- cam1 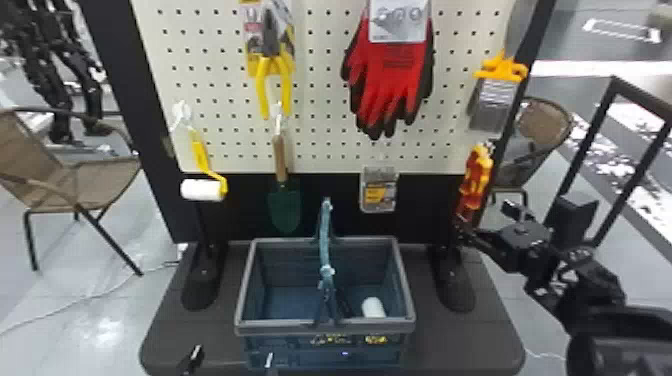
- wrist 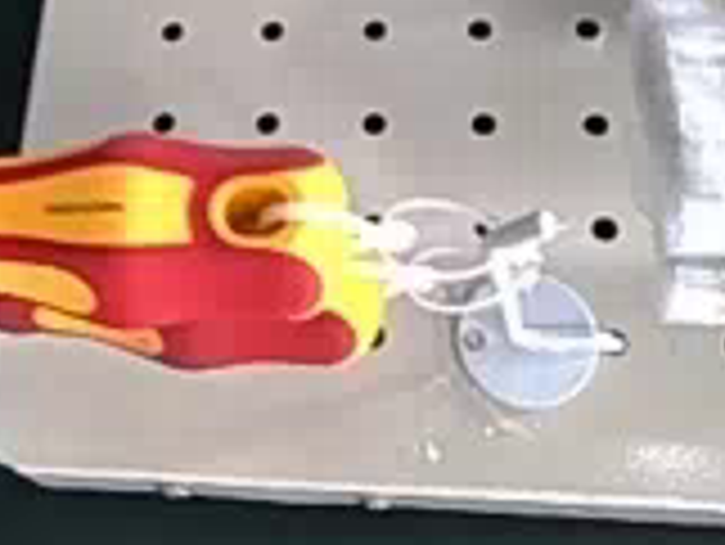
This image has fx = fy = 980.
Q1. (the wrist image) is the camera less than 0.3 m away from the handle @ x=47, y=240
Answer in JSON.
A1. {"estimate": true}

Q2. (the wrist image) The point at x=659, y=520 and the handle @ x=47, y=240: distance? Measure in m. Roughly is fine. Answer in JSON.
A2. {"estimate_m": 0.17}

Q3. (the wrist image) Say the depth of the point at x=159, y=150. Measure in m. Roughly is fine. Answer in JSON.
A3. {"estimate_m": 0.15}

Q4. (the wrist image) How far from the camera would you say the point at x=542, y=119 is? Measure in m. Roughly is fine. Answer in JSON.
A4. {"estimate_m": 0.27}

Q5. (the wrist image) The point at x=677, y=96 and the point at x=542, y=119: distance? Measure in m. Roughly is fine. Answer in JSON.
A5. {"estimate_m": 0.12}

